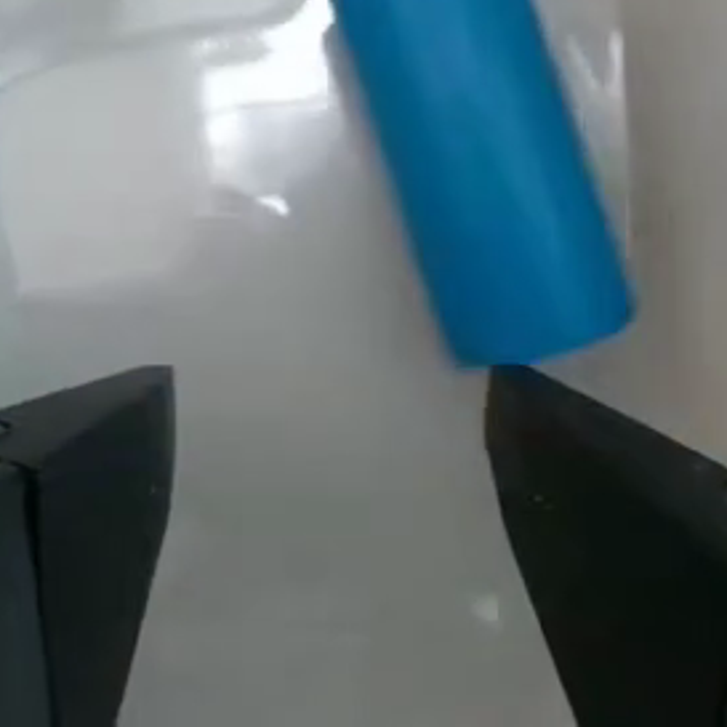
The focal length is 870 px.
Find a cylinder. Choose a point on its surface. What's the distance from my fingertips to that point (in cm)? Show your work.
Where the fingertips would meet: at (330, 407), depth: about 11.0 cm
Cylinder: at (504, 222), depth: about 12.5 cm
Forward = object depth - fingertip depth = 12.5 - 11.0 = 1.5 cm
Right of the fingertips: about 2.7 cm
Down from the fingertips: about -2.4 cm
Total distance = sqrt(forward^2 + right^2 + down^2) = sqrt(1.5^2 + 2.7^2 + (-2.4)^2) = 3.9 cm
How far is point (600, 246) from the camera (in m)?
0.129
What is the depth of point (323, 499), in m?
0.152
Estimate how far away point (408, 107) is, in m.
0.129
